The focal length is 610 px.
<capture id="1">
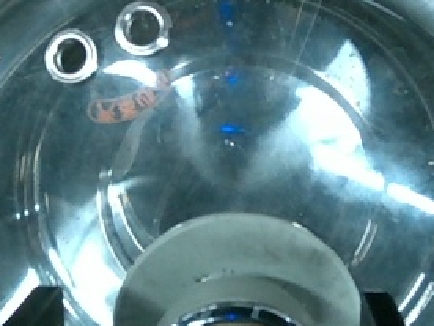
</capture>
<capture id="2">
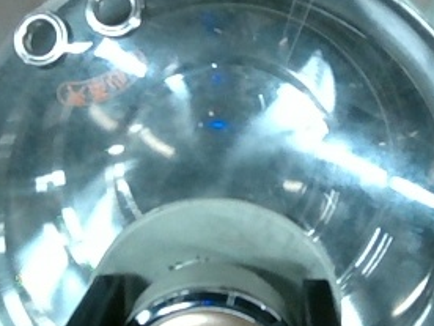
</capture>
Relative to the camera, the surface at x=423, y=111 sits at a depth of twenty-two centimetres.
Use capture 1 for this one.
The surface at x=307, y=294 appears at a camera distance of sixteen centimetres.
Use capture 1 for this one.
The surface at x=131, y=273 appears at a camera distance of sixteen centimetres.
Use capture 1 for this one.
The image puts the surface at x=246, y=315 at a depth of fourteen centimetres.
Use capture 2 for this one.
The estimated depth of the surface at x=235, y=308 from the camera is fourteen centimetres.
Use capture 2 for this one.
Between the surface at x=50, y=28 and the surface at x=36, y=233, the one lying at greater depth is the surface at x=36, y=233.
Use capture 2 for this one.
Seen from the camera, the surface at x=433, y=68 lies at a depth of twenty-one centimetres.
